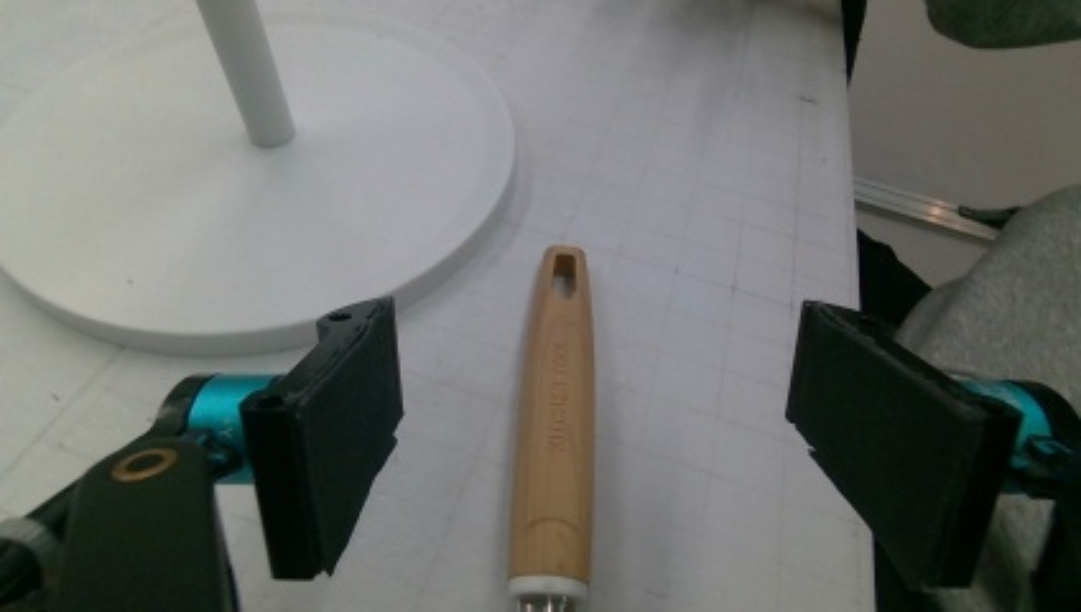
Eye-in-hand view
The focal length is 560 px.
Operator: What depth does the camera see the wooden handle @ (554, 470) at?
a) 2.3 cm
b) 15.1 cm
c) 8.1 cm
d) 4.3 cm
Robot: b)
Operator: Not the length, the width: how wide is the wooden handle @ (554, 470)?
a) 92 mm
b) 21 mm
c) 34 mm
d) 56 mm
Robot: b)
